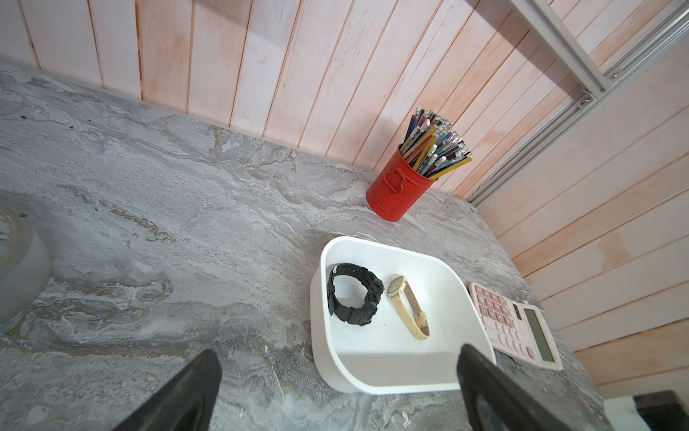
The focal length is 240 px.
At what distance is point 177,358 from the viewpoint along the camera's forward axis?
0.214 metres

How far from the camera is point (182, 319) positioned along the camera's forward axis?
0.233 meters

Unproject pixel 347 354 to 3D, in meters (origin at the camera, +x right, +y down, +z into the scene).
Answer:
(0.011, 0.148, 0.284)

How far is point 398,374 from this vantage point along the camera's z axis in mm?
296

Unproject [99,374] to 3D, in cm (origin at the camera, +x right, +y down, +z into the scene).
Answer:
(-18.6, 11.2, 18.7)

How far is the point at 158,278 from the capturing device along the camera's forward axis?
0.797 ft

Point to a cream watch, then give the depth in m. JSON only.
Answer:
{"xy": [408, 307], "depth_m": 0.365}

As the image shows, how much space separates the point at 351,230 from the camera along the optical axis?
41.9 centimetres

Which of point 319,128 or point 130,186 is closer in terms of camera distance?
point 130,186

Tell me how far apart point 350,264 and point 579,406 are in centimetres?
49.6

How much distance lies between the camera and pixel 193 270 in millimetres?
263

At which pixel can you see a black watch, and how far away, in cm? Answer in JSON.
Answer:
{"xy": [354, 295], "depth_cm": 33.6}

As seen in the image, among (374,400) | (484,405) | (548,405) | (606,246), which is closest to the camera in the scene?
(484,405)

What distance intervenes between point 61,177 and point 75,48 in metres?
0.210

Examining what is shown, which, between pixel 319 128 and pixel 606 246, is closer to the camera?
pixel 319 128

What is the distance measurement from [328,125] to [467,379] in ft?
1.611

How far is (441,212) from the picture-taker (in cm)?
62.3

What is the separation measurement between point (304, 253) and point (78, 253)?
9.06 inches

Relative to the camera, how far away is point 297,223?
1.221ft
